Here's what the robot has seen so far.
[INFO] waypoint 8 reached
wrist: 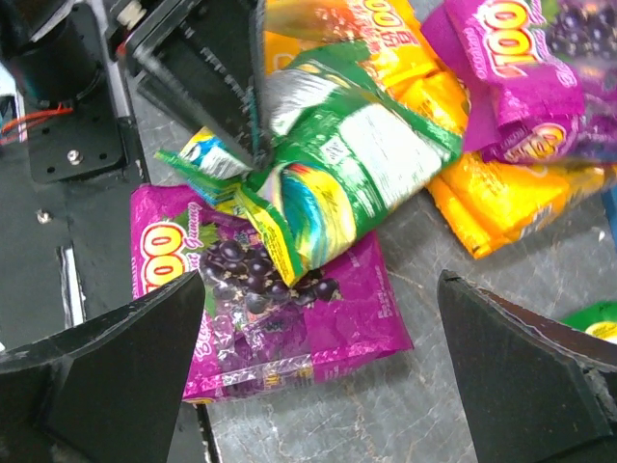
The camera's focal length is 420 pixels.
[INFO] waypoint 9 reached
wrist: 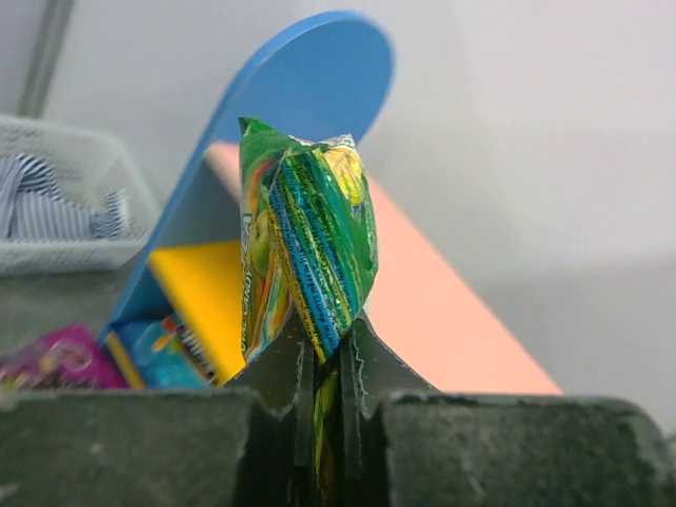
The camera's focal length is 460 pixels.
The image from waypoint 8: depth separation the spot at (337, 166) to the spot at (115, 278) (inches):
2.7
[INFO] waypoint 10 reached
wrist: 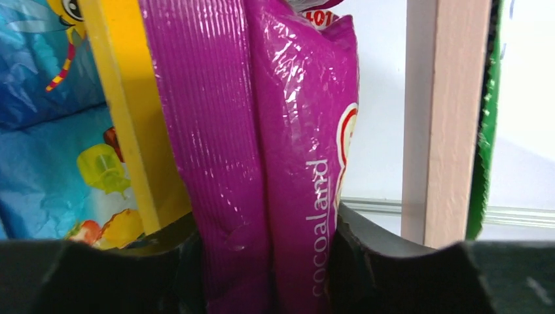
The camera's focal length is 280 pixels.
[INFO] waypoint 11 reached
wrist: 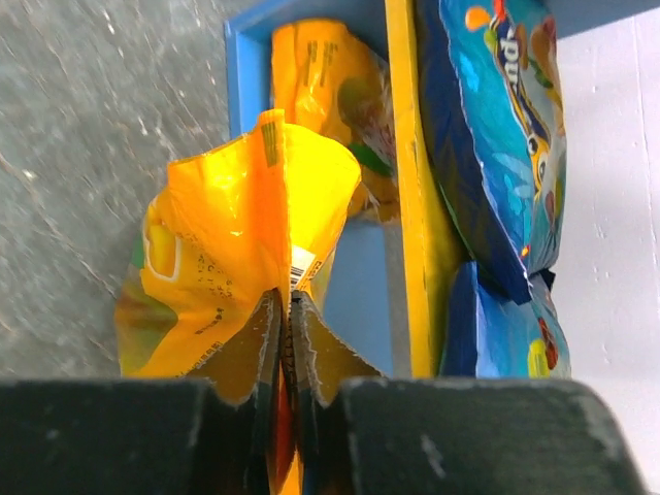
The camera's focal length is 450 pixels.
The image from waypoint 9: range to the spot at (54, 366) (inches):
17.8
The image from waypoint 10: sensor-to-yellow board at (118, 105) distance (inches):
5.0
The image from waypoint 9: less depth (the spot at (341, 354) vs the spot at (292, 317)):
spot at (341, 354)
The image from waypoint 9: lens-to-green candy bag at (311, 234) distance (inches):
4.0
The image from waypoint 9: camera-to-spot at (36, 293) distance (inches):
24.7
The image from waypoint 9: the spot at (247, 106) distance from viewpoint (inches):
14.0
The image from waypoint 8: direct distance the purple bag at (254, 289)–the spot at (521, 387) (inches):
6.4
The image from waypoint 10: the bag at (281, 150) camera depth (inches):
3.0
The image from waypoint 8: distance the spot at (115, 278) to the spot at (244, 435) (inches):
5.7
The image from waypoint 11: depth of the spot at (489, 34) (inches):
10.0
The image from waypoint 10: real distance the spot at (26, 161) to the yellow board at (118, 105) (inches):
3.8
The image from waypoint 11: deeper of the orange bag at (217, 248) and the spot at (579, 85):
spot at (579, 85)
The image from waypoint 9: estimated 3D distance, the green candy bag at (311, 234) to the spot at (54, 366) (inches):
18.2
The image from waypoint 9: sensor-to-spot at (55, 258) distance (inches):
24.2
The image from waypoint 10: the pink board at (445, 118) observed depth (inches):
3.3
